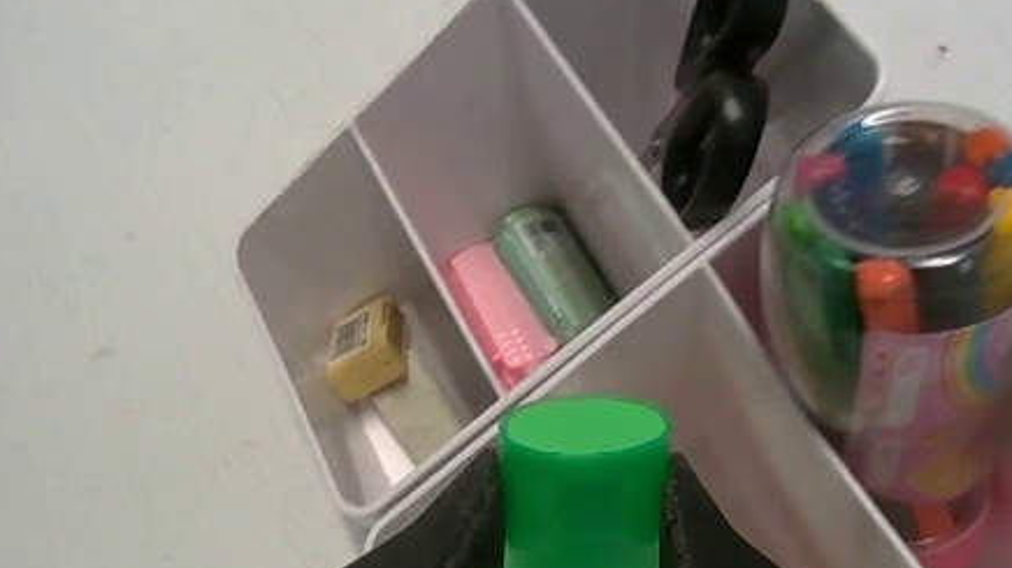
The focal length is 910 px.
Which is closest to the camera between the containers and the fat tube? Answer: The fat tube
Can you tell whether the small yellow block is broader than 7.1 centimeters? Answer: Nope
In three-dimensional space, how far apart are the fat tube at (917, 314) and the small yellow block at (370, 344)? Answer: Around 18.7 centimeters
